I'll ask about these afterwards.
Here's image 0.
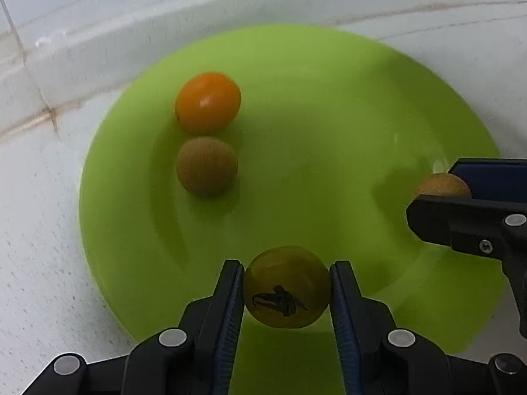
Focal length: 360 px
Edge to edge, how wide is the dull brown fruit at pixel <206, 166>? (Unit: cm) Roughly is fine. About 3 cm
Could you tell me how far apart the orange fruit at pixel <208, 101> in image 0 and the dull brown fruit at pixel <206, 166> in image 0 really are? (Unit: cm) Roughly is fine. About 4 cm
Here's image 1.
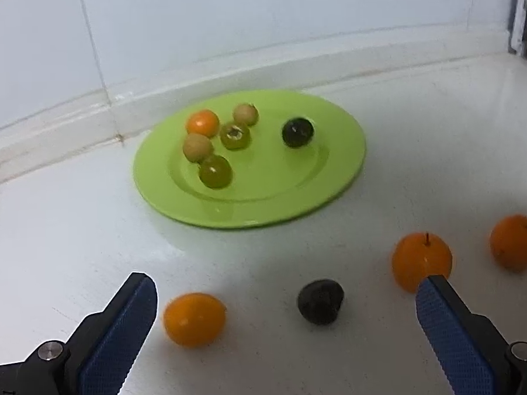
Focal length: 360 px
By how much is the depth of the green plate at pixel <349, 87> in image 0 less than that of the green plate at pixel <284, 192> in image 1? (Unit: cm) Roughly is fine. 8 cm
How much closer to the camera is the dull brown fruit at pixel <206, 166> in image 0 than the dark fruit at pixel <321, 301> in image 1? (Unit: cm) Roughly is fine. 4 cm
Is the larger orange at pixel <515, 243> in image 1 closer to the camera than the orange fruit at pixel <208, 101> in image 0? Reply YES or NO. NO
